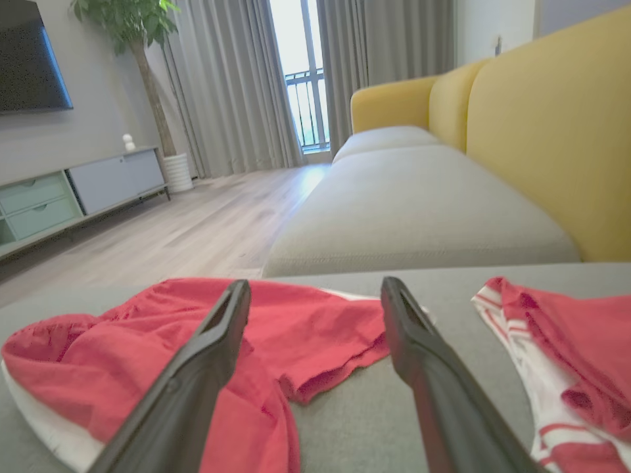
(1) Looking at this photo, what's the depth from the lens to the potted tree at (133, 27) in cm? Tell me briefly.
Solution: Somewhere near 284 cm.
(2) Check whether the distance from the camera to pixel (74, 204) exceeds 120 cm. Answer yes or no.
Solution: yes
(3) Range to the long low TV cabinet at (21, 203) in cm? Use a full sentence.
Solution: The long low TV cabinet at (21, 203) sits about 177 cm away.
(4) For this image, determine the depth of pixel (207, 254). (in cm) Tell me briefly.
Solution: 160 cm, roughly.
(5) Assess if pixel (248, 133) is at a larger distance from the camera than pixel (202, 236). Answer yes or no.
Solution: yes
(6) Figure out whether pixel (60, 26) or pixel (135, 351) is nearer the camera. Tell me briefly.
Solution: It's pixel (135, 351).
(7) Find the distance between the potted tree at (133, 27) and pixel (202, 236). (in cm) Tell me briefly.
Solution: They're about 223 cm apart.
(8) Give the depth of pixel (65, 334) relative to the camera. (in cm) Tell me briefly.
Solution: Estimated at 29 cm.
